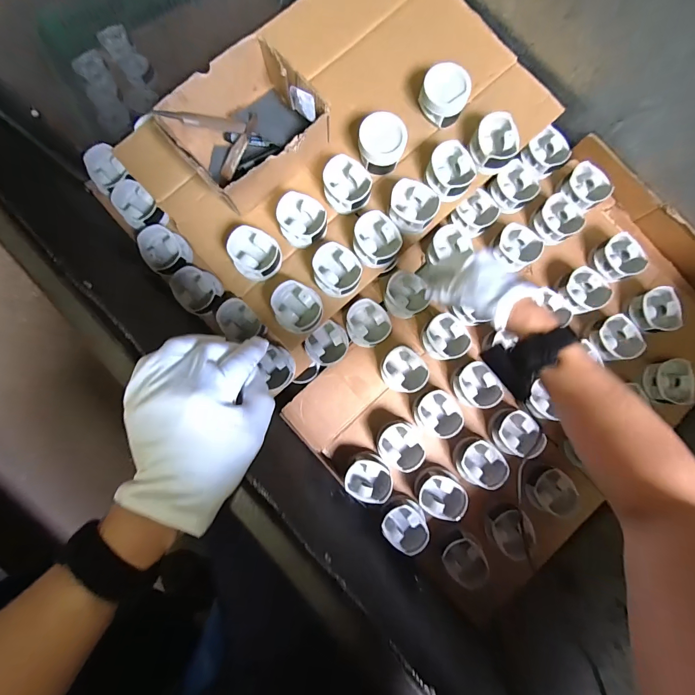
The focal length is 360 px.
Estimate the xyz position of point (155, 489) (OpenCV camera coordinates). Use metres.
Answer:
(-0.132, 0.098, 0.248)

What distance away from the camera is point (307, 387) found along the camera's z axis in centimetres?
63.6

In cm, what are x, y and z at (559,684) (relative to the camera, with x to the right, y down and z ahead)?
(27.0, 43.1, 46.1)

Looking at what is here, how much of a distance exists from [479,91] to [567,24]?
0.140m

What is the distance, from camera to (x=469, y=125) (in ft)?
2.033

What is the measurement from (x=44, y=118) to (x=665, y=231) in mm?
1036

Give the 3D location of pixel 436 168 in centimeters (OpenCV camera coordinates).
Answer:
(14.1, -28.3, 57.3)

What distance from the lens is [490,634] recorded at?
0.555m

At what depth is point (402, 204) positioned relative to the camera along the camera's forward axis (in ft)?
1.934

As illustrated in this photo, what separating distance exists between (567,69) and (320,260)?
1.712 feet

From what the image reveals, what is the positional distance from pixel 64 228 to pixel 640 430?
2.344 ft

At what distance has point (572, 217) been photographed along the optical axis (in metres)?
0.634

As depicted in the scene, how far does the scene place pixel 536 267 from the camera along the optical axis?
2.138ft

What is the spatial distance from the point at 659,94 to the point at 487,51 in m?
0.272

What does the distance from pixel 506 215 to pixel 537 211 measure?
5.1 cm

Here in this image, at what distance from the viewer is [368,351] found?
63.6 centimetres

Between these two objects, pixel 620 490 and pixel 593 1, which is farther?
pixel 593 1

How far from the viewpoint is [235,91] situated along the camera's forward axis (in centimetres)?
57.6

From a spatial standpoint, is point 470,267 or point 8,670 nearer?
point 8,670

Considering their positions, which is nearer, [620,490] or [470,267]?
[620,490]

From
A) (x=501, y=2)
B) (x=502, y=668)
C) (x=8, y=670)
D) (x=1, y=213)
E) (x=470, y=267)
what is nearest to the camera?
(x=8, y=670)

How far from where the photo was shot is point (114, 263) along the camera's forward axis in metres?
0.587

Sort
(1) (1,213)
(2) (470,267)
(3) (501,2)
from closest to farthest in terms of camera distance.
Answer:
(1) (1,213) < (2) (470,267) < (3) (501,2)
